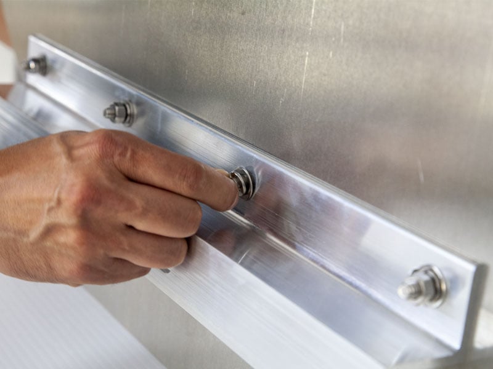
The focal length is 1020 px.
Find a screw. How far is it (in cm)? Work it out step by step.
Pixel: (424, 286)
Endpoints: (397, 290), (446, 284)
Span in pixels = √((446 - 397)² + (290 - 284)²) = 49 px
Physical span ≈ 2.3 cm
Depth = focal length × physical span / span in pixels = 1020 × 2.3 / 49 = 47.9 cm
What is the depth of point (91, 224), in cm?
53.3
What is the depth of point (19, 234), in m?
0.573
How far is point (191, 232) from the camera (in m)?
0.541
